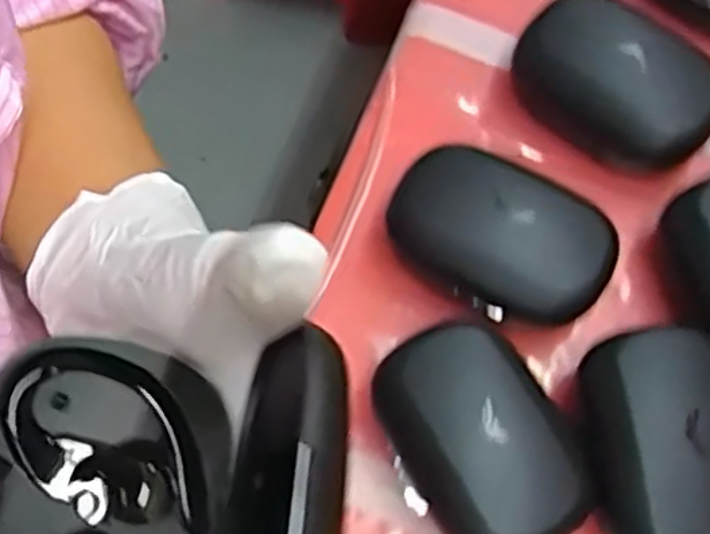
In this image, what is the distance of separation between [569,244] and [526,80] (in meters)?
0.088

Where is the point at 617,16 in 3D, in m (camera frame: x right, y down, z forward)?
(0.104, -0.099, 0.363)

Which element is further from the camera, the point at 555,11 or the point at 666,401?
the point at 555,11

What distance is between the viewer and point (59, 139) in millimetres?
285

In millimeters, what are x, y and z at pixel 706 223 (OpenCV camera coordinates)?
(129, -15, 327)

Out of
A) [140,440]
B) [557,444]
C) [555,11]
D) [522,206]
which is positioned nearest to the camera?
[140,440]

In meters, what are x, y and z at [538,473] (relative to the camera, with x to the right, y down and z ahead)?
(0.062, 0.071, 0.284)

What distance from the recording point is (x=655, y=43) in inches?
14.02

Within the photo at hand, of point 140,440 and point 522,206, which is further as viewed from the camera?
point 522,206

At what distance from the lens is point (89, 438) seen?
17.6 cm

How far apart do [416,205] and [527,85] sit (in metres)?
0.083

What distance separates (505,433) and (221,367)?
0.126m

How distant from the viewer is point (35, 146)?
0.922ft

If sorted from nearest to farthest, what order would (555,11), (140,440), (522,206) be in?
(140,440), (522,206), (555,11)

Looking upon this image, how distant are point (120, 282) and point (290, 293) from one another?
8.2cm

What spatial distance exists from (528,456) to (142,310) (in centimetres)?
14.8

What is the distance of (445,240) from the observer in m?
0.324

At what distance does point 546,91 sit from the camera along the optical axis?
37.0 centimetres

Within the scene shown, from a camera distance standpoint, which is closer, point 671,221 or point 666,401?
point 666,401

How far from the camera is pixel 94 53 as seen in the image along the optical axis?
307mm

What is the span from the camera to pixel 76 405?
17.7cm

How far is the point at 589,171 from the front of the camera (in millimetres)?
374

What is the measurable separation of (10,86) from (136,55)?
5.47 inches
